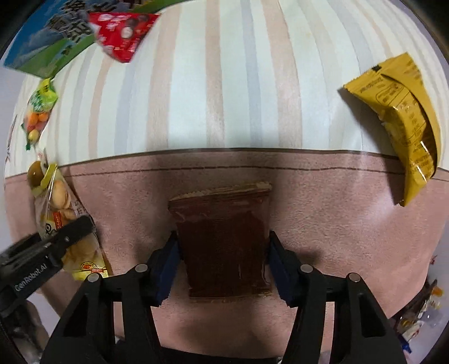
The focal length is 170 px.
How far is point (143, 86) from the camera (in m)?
0.110
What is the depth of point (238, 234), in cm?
10.9
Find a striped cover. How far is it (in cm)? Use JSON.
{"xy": [224, 84], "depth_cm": 10.6}
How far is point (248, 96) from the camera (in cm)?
10.7
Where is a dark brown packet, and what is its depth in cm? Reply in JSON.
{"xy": [222, 224], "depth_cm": 10.7}
